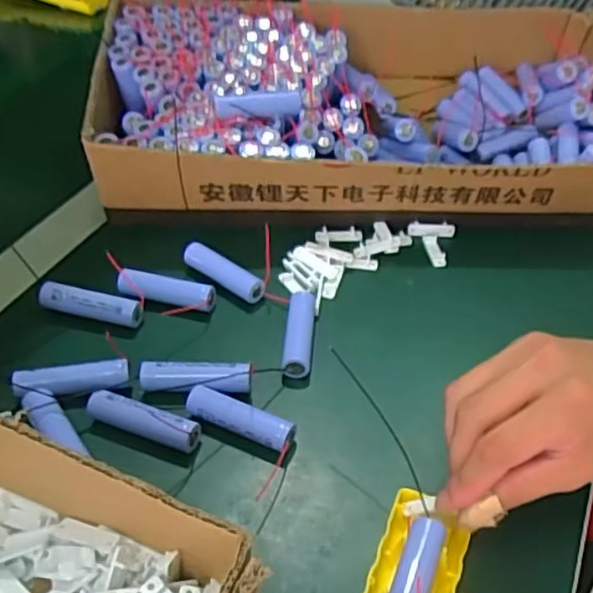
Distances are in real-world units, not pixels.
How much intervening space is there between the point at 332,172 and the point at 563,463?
0.889 ft

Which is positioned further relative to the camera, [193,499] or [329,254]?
[329,254]

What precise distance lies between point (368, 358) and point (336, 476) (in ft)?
0.333

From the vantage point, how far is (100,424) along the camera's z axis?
15.52 inches

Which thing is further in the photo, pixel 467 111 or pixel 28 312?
pixel 467 111

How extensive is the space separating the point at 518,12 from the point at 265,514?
51.1 centimetres

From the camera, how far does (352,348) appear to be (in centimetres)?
45.3

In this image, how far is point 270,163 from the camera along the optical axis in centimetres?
49.1

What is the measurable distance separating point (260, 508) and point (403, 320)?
0.604ft

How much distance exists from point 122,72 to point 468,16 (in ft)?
1.014

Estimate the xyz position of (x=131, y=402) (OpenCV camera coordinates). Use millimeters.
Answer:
(-95, 62, 390)

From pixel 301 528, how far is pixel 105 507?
0.341 ft

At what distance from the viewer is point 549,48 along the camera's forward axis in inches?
24.65

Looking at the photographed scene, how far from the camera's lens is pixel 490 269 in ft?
1.677

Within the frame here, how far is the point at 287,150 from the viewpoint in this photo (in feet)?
1.640

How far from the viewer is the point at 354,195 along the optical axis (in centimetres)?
51.4

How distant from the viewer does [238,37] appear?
59.1 centimetres

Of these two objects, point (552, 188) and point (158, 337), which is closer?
point (158, 337)

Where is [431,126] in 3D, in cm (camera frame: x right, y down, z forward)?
(12.5, -15.4, 62.2)

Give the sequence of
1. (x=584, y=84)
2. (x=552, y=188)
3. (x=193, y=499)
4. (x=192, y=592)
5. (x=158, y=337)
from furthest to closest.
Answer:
(x=584, y=84)
(x=552, y=188)
(x=158, y=337)
(x=193, y=499)
(x=192, y=592)

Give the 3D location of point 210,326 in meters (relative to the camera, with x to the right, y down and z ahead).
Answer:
(-0.058, 0.022, 0.463)

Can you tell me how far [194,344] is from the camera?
459 mm

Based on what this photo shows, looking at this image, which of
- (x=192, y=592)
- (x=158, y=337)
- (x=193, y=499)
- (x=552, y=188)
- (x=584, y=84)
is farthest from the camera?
(x=584, y=84)
